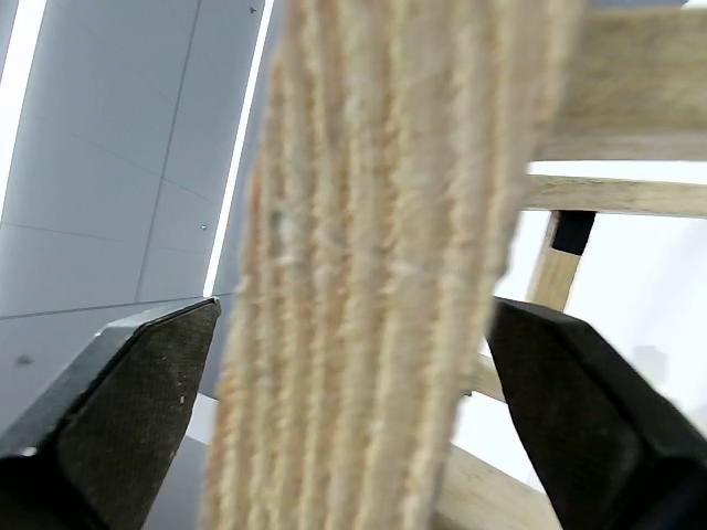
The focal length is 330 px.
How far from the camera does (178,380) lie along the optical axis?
0.08 metres

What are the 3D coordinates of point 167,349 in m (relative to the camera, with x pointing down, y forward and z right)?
(0.014, 0.076, -0.041)

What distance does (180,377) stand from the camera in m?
0.08

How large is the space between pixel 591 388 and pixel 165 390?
0.279ft

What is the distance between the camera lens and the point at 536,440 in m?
0.07

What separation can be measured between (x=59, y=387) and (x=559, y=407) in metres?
0.09

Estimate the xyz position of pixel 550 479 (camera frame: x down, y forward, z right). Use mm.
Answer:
(39, 67, 40)

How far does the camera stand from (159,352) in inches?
2.87

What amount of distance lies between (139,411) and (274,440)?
0.091ft

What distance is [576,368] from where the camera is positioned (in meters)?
0.06

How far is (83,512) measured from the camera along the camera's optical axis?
0.05 m

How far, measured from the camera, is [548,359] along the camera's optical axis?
0.226ft

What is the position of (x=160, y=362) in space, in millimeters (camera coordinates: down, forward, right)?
(17, 74, -41)

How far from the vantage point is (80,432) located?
53mm

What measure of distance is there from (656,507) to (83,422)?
0.09 m

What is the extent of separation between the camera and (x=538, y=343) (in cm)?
7.2
